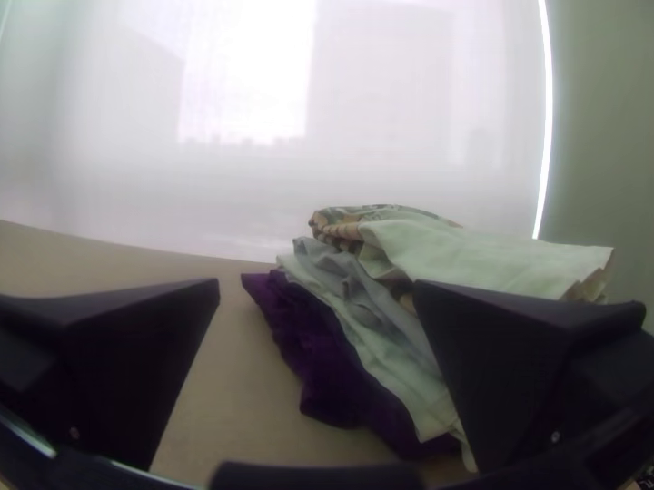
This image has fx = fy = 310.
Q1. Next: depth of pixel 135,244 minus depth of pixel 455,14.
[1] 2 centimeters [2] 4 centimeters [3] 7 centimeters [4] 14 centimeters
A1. [4]

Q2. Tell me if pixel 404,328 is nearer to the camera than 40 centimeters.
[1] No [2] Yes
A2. [2]

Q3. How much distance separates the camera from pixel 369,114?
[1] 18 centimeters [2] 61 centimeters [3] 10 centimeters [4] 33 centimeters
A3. [2]

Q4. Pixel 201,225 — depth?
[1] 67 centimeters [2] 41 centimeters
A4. [1]

